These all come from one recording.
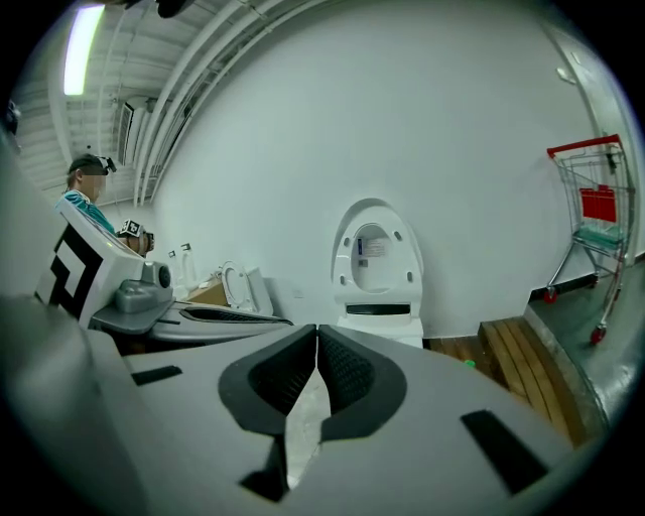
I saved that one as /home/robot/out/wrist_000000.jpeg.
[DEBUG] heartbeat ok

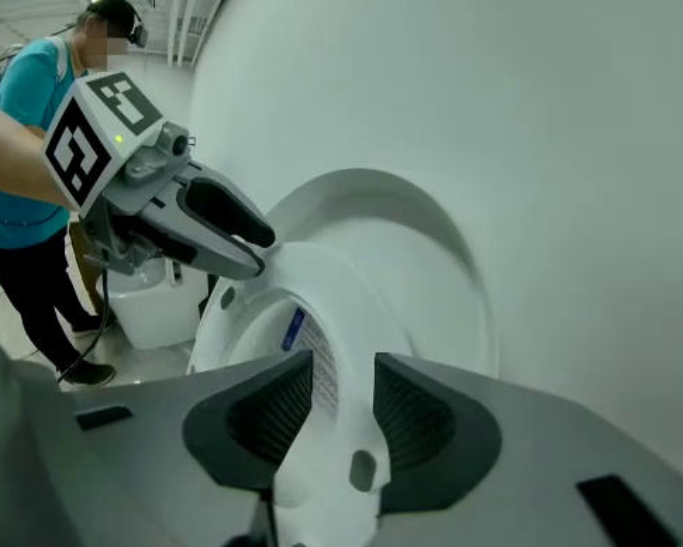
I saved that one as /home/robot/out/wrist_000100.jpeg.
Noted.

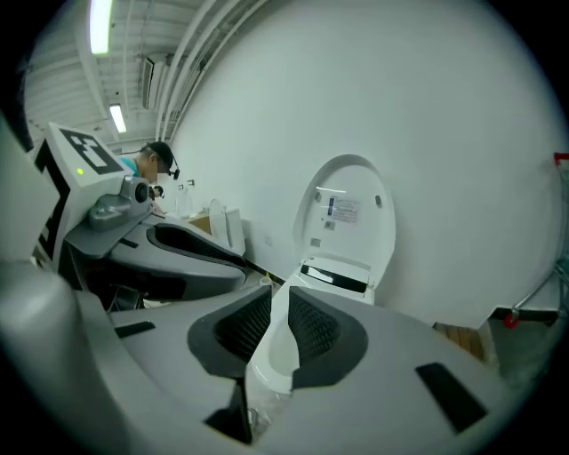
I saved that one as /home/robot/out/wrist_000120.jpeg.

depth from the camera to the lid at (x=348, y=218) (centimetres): 55.5
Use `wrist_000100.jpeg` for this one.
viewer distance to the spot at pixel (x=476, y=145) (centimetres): 15.7
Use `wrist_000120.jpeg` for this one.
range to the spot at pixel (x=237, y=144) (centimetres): 105.5
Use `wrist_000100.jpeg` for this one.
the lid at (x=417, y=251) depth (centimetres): 18.3
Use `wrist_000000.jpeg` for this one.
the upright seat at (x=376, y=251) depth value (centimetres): 73.1
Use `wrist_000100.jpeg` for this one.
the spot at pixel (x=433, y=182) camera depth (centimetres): 19.0
